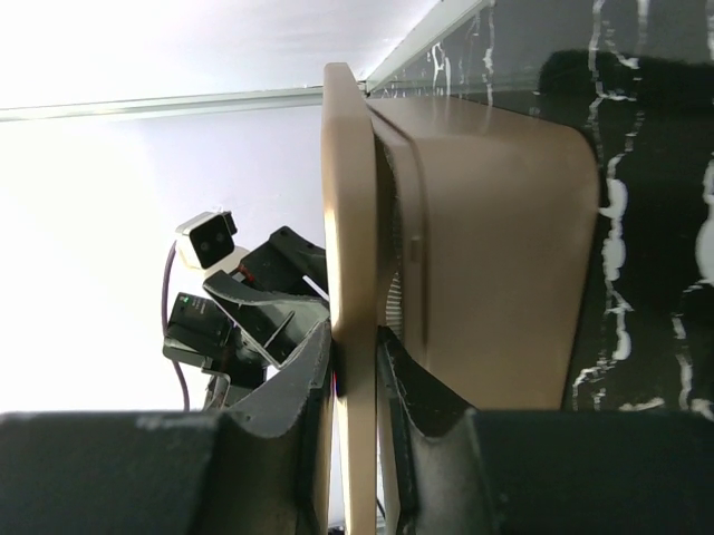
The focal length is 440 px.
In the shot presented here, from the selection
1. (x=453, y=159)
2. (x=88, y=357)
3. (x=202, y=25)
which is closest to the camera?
(x=453, y=159)

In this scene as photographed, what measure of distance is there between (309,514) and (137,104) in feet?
2.805

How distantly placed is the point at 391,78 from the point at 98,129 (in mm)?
598

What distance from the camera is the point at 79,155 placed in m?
0.785

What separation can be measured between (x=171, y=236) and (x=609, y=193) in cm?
84.9

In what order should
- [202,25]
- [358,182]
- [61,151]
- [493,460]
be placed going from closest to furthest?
[493,460] < [358,182] < [202,25] < [61,151]

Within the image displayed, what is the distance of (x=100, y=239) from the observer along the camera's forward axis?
83.5cm

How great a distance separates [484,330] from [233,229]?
350mm

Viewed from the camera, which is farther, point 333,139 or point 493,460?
point 333,139

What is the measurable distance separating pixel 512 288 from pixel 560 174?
0.036 meters

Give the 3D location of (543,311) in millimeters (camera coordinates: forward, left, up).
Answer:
(140, -59, -13)

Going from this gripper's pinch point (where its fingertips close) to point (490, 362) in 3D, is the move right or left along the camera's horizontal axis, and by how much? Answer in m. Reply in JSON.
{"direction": "right", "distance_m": 0.045}

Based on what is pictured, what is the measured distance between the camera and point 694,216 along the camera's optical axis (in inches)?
3.79

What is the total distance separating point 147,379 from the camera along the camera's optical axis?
93.7 cm

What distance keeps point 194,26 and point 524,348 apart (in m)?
0.356

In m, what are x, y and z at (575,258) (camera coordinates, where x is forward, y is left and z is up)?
(0.132, -0.065, 0.004)

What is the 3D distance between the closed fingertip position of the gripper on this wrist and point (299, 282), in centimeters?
28.2

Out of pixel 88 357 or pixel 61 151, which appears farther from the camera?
pixel 88 357

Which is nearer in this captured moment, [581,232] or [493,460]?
[493,460]

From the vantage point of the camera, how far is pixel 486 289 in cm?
13.3

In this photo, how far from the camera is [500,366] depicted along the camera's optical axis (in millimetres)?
148

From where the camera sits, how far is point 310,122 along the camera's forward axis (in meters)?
0.809

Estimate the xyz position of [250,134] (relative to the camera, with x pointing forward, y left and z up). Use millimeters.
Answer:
(804, 205, 255)

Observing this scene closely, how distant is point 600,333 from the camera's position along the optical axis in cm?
13.5

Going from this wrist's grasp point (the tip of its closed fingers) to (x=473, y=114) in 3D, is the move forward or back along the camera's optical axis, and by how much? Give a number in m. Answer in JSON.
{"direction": "forward", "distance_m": 0.033}

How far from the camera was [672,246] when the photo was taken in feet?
0.340

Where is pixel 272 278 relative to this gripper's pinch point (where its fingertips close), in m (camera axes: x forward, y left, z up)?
(0.265, 0.082, 0.014)
